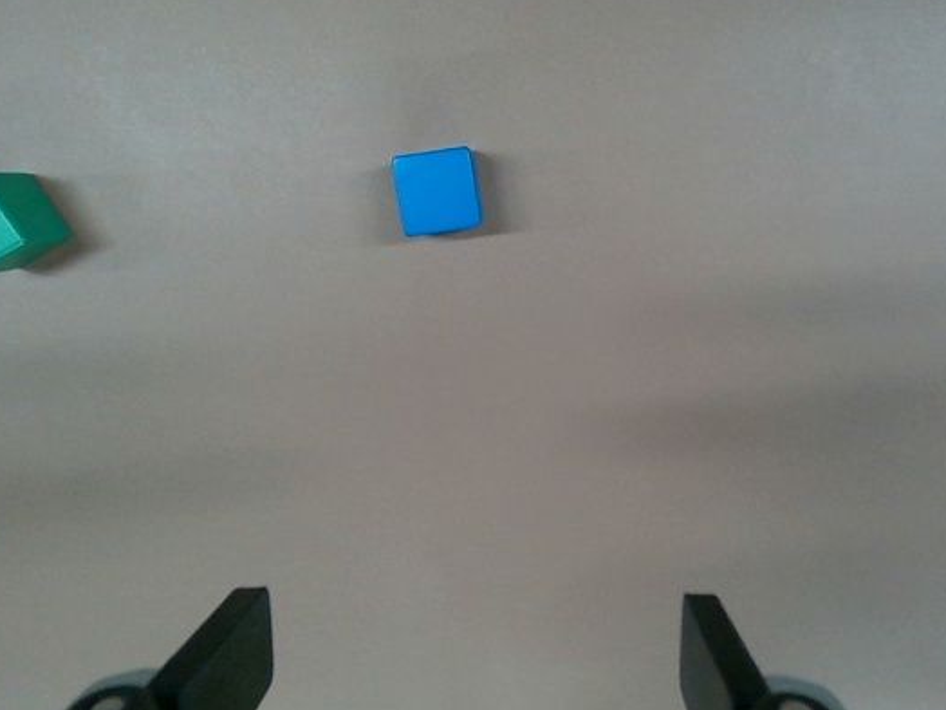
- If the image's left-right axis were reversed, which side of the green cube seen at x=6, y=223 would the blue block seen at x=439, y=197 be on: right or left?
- left
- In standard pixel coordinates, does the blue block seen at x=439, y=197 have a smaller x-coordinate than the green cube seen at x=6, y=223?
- no
